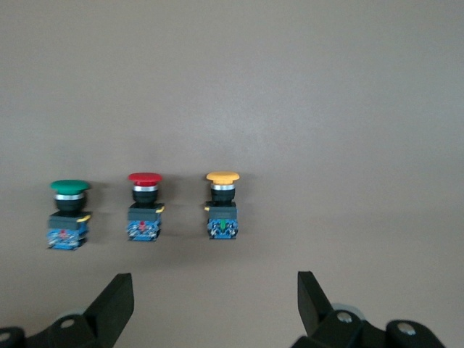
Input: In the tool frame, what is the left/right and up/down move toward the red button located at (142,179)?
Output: In the gripper frame, pointing the fingers straight at the red button located at (142,179) calls for a shift of 9.1 cm left and 3.7 cm up.
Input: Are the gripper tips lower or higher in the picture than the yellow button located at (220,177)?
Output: The gripper tips are lower in the picture.
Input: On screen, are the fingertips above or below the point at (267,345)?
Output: The fingertips appear above the point at (267,345) in the frame.
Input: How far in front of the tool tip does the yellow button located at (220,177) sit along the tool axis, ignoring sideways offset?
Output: 16.9 cm ahead.
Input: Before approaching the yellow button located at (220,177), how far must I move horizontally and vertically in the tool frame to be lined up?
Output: It's 0.3 cm left and 3.7 cm up in the gripper's frame.
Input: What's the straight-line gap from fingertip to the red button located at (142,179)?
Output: I estimate 18.7 cm.
